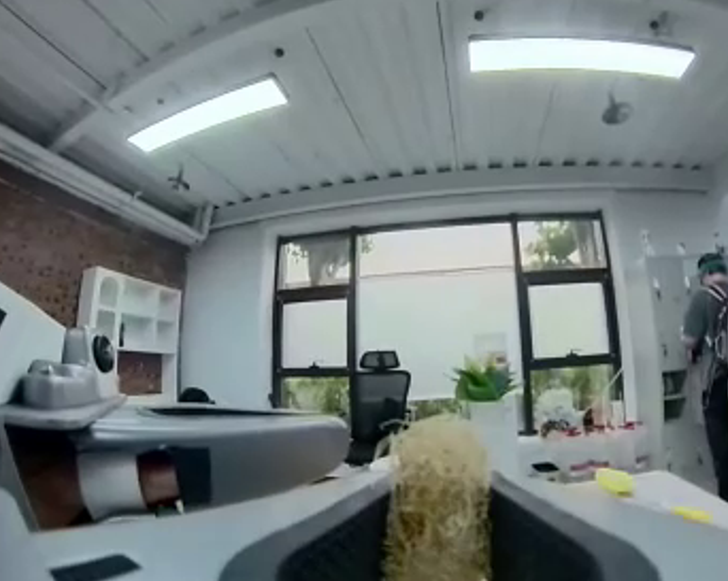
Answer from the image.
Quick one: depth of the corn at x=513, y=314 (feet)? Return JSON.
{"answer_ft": null}
Point to any ceiling lights, then give the depth in feet. Return JSON.
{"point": [580, 56], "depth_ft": 3.8}
